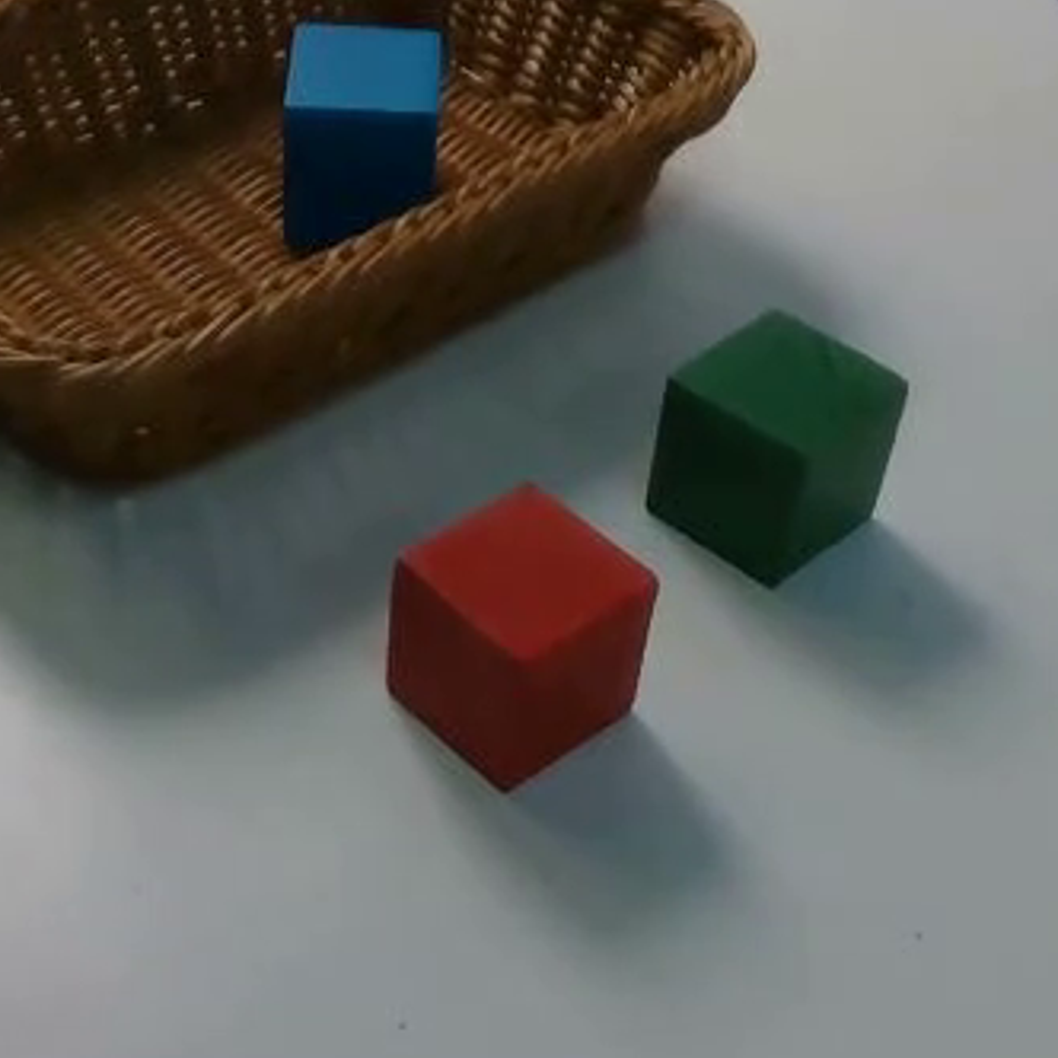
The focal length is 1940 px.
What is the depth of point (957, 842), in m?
0.503
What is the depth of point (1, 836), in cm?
49.5
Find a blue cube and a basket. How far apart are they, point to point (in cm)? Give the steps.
Blue cube: at (364, 125), depth ≈ 61.8 cm
Basket: at (52, 352), depth ≈ 52.7 cm
Difference across the image ≈ 12.5 cm
Depth difference = 61.8 - 52.7 = 9.1 cm
Distance = sqrt(difference across the image^2 + depth difference^2) = sqrt(12.5^2 + 9.1^2) = 15.5 cm
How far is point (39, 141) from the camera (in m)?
0.679
